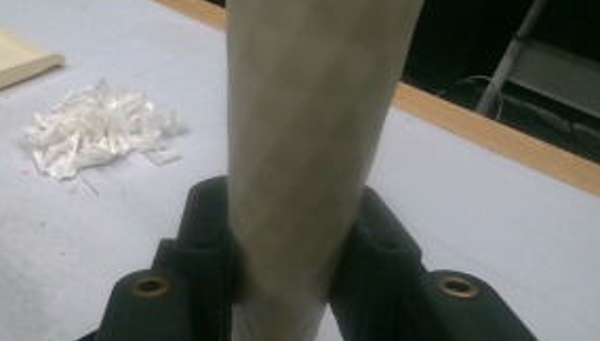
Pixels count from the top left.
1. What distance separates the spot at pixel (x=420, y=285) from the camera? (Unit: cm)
7 cm, roughly.
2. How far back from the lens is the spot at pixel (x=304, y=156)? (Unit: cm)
7 cm from the camera.
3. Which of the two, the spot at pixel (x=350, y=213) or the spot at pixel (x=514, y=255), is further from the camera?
The spot at pixel (x=514, y=255).
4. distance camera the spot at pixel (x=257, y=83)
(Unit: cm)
7 cm.
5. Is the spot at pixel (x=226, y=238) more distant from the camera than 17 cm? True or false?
False.
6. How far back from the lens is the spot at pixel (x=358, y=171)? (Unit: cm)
Roughly 8 cm.
